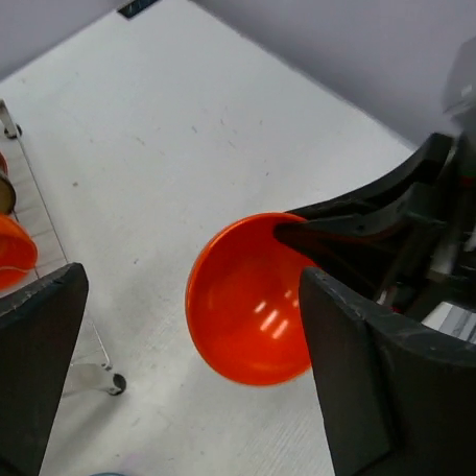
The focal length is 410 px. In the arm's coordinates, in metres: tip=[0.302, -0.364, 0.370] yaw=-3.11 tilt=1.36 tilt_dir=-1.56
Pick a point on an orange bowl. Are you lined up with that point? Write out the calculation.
Orange bowl: at (241, 295)
Where the gripper would land if lowered vertically: (171, 385)
Error right in the image ≈ 0.044 m
Error up in the image ≈ 0.039 m
Image right, in the arm's axes = (cos(yaw), sin(yaw)) = (cos(-3.11), sin(-3.11)) = (-1.000, -0.032)
Image up, in the arm's axes = (-sin(yaw), cos(yaw)) = (0.032, -1.000)
Move = error right × image right + error up × image up = 0.044 × (-1.000, -0.032) + 0.039 × (0.032, -1.000) = (-0.043, -0.040) m
Target = tip + move = (0.302, -0.364) + (-0.043, -0.040) = (0.259, -0.404) m
Length of the move = √((-0.043)² + (-0.040)²) = 0.059 m
Lined up (within 0.02 m)? 0.059 ≥ 0.02, so no
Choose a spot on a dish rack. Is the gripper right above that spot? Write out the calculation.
Dish rack: at (91, 371)
Where the gripper would land if lowered vertically: (171, 385)
Error right in the image ≈ -0.069 m
Error up in the image ≈ -0.004 m
Image right, in the arm's axes = (cos(yaw), sin(yaw)) = (cos(-3.11), sin(-3.11)) = (-1.000, -0.032)
Image up, in the arm's axes = (-sin(yaw), cos(yaw)) = (0.032, -1.000)
Move = error right × image right + error up × image up = -0.069 × (-1.000, -0.032) + (-0.004) × (0.032, -1.000) = (0.069, 0.006) m
Target = tip + move = (0.302, -0.364) + (0.069, 0.006) = (0.371, -0.358) m
Length of the move = √(0.069² + 0.006²) = 0.069 m
Lined up (within 0.02 m)? 0.069 ≥ 0.02, so no
